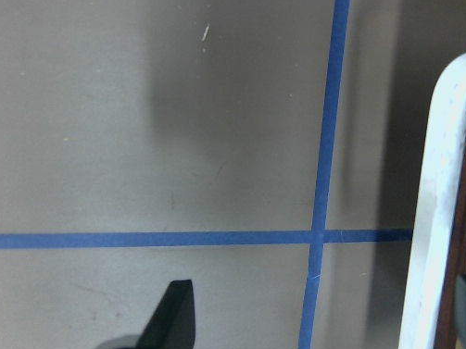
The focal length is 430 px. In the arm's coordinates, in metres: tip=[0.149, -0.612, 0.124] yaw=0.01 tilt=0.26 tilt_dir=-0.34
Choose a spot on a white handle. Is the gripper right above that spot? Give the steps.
White handle: pixel (443, 188)
Spot straight below the gripper: (259, 181)
Gap right in the image ~ 0.037 m
Gap up in the image ~ 0.041 m
Image right, in the arm's axes = (cos(yaw), sin(yaw)) = (cos(0.01), sin(0.01)) = (1.000, 0.010)
Image up, in the arm's axes = (-sin(yaw), cos(yaw)) = (-0.010, 1.000)
Move = gap right * image right + gap up * image up = 0.037 * (1.000, 0.010) + 0.041 * (-0.010, 1.000) = (0.037, 0.041) m
New position = tip + move = (0.149, -0.612) + (0.037, 0.041) = (0.186, -0.571) m
Distance to move = sqrt(0.037**2 + 0.041**2) = 0.055 m
Lined up (within 0.02 m)? 0.055 >= 0.02, so no
